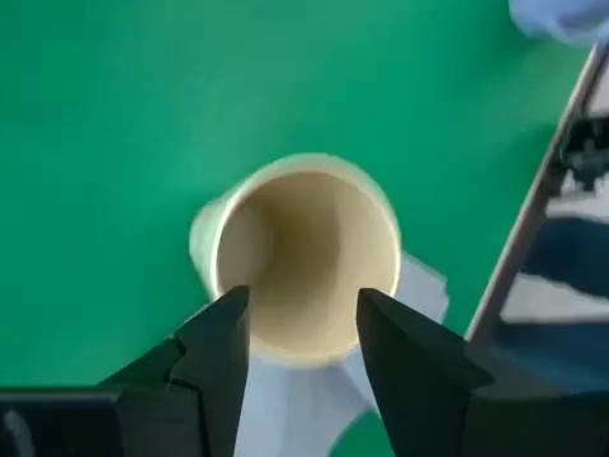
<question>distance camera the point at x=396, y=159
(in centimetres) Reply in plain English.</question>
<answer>The point at x=396, y=159 appears at a camera distance of 34.7 centimetres.</answer>
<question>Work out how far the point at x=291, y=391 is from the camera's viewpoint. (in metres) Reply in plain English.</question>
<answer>The camera sees the point at x=291, y=391 at a depth of 0.299 metres.</answer>
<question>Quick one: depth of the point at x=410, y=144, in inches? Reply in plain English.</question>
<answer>Along the camera's viewing axis, the point at x=410, y=144 is 13.9 inches out.</answer>
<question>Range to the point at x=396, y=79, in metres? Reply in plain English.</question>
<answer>The camera is separated from the point at x=396, y=79 by 0.344 metres.</answer>
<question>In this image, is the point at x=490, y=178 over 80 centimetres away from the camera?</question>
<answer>No.</answer>
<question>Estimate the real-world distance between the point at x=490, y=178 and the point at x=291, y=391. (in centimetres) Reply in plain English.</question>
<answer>In the real scene, the point at x=490, y=178 and the point at x=291, y=391 are separated by 26.2 centimetres, point to point.</answer>
